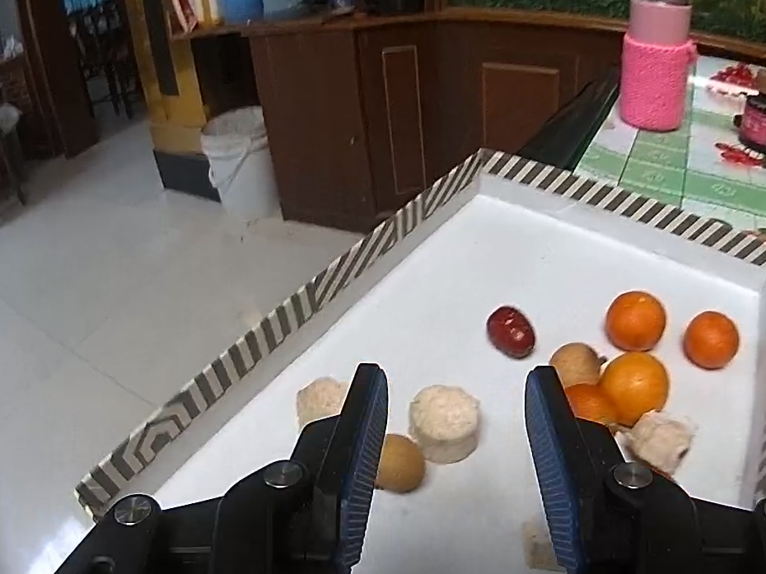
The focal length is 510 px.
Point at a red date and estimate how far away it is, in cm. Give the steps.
Location: (511, 338)
Endpoints: (492, 313), (531, 352)
Apparent size = √((531 − 492)² + (352 − 313)²) = 55 px
True size ≈ 2.7 cm
Distance = focal length × true size / apparent size = 510 × 2.7 / 55 = 25.0 cm
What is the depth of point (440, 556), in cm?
16.6
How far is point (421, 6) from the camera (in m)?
1.342
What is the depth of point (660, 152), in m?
0.481
